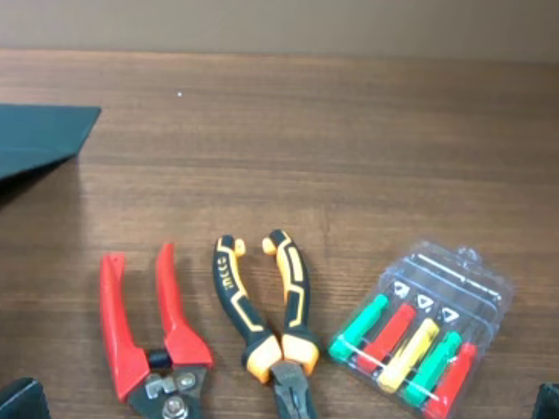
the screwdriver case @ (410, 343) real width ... 73 mm.
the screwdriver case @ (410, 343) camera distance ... 278 mm.
